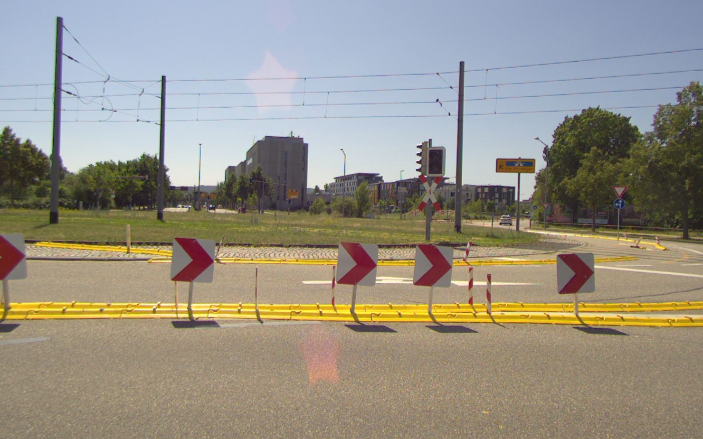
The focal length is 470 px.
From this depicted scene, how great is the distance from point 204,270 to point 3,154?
6531 cm

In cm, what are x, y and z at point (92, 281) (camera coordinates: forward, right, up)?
(647, -373, -86)

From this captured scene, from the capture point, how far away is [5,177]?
183 feet

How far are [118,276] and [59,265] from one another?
200 cm

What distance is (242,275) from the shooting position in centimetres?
572

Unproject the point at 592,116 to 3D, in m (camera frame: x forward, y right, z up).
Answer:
(65.00, 31.96, 13.22)

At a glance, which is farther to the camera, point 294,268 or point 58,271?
point 294,268

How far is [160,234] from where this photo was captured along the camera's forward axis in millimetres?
11921

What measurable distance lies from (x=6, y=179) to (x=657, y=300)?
6908cm

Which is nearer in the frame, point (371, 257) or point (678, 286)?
point (371, 257)

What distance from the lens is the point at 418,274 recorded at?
8.86 meters

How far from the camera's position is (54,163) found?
5976cm

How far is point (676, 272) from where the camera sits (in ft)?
37.2

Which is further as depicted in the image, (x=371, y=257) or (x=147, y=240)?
(x=147, y=240)

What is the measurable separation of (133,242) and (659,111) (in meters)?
49.8

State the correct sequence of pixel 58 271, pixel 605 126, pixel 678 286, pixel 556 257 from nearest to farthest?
pixel 58 271 → pixel 678 286 → pixel 556 257 → pixel 605 126

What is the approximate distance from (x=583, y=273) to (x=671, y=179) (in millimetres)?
45309

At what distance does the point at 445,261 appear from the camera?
6.15 m

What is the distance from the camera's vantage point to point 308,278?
7.95 metres

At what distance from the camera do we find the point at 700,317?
6670mm

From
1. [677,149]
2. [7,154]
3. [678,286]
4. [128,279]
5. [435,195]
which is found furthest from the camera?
[7,154]

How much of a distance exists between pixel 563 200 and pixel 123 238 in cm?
6966

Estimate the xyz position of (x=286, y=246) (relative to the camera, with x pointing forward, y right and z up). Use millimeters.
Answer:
(11477, -1621, -639)
